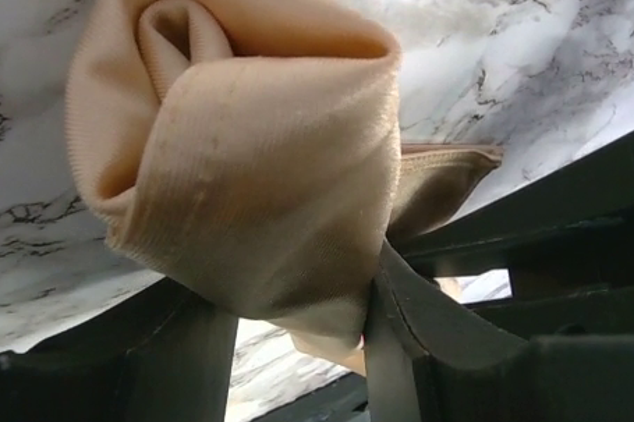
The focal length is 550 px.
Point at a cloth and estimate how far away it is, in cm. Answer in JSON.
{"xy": [238, 160], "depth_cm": 7.6}
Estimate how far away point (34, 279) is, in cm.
11.6
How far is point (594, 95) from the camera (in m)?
0.243
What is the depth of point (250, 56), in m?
0.088
